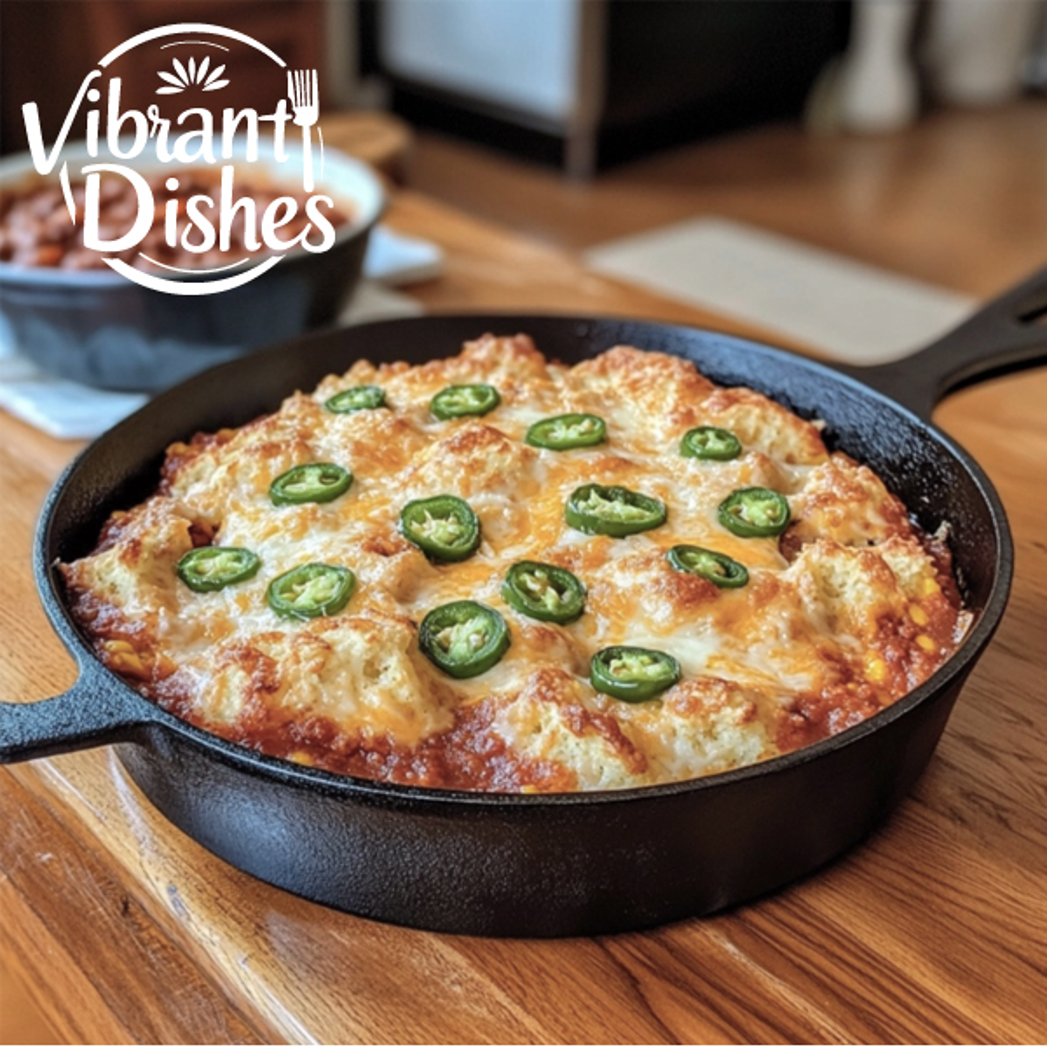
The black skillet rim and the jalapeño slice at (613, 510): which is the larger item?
the black skillet rim
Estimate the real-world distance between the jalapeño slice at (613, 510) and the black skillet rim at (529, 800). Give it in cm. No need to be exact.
~15 cm
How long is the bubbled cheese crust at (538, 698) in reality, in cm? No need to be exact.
~26 cm
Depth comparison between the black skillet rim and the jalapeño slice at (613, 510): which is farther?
the jalapeño slice
